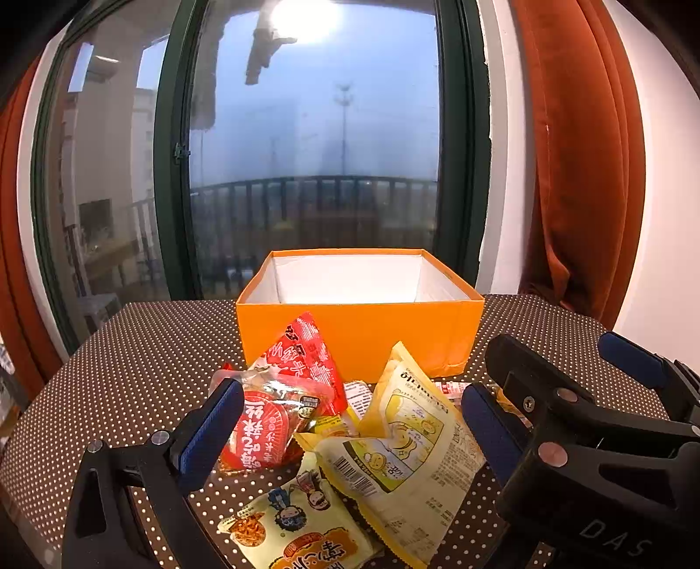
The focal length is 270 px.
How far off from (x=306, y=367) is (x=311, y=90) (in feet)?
2.228

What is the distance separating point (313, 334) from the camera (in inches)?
9.52

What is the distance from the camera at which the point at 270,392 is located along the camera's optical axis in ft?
0.685

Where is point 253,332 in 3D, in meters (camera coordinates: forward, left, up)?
(0.272, 0.107, -0.030)

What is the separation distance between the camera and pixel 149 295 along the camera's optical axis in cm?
69.9

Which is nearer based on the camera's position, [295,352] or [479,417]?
[479,417]

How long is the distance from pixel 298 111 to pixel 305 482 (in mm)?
742

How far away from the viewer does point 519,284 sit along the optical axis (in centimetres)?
63.3

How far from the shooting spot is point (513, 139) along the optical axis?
0.466m

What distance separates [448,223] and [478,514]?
0.672 m

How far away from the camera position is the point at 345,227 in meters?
0.699

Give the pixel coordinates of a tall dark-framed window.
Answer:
[315,145]

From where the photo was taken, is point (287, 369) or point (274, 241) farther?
point (274, 241)

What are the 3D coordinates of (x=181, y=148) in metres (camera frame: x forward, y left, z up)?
(0.516, 0.460, 0.414)

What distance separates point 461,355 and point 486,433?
0.262 m

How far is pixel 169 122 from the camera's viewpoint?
1.470 ft

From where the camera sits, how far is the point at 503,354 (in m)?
0.069

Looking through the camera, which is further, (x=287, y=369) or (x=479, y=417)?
(x=287, y=369)
